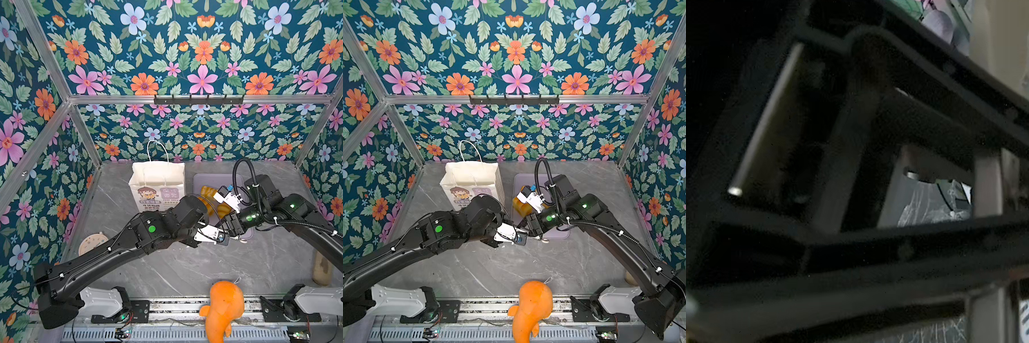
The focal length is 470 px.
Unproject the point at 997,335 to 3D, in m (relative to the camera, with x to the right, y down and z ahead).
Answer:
(0.027, 0.030, 0.089)

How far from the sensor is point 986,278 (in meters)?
0.085

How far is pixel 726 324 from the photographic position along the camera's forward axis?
8.4 cm

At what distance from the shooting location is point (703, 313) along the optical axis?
78 millimetres

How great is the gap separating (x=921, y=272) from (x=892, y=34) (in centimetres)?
4.7

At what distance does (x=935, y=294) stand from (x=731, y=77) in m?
0.050

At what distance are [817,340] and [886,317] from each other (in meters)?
0.015

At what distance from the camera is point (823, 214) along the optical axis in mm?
91

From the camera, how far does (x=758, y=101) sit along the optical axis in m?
0.088

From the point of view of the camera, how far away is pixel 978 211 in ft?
0.328

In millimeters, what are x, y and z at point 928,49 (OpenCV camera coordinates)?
(15, -24, 97)

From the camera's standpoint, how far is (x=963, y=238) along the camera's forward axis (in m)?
0.084

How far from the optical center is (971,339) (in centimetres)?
9.2

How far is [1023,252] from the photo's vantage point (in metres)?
0.082

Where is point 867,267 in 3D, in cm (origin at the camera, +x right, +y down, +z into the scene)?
(0.2, 1.5, 8.0)

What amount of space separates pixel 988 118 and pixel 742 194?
4.5cm
